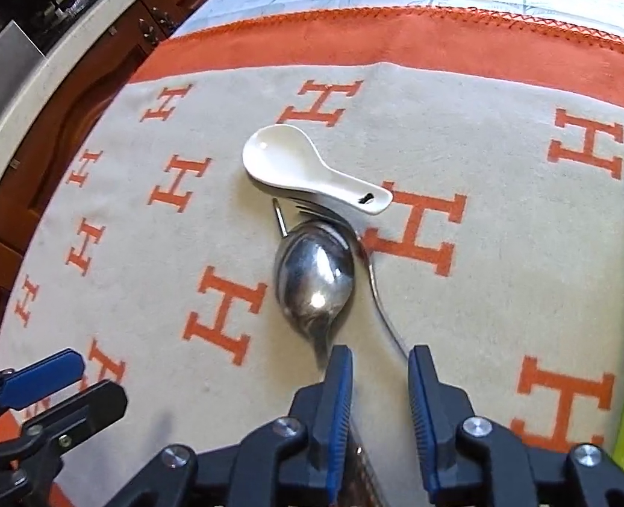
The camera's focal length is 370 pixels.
| estimated 3D distance, pixel [409, 416] to pixel [230, 18] | 0.435 metres. |
| Euclidean pixel [473, 327]–pixel [94, 296] | 0.257 metres. |
| which farther pixel [115, 469] or pixel [409, 416] | Pixel [115, 469]. |
| pixel [94, 296] depth value | 0.245 metres. |
